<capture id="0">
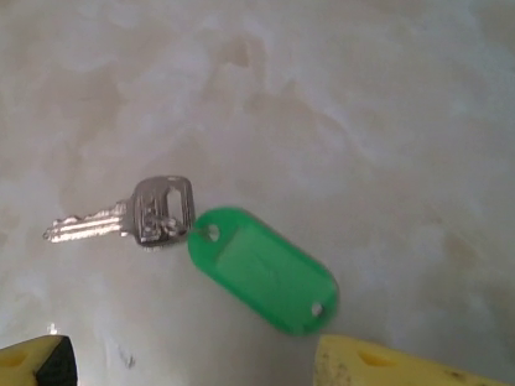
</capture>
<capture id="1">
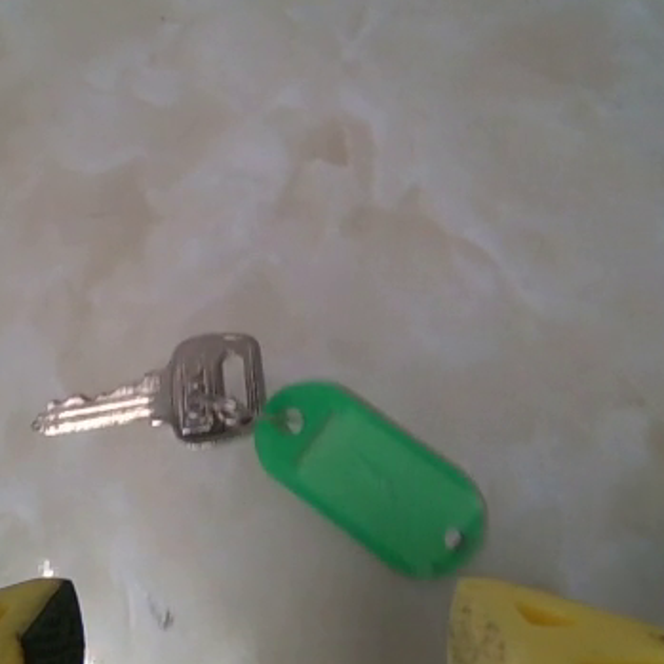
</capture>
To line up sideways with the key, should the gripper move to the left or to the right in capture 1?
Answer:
left
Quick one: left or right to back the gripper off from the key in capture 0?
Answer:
right
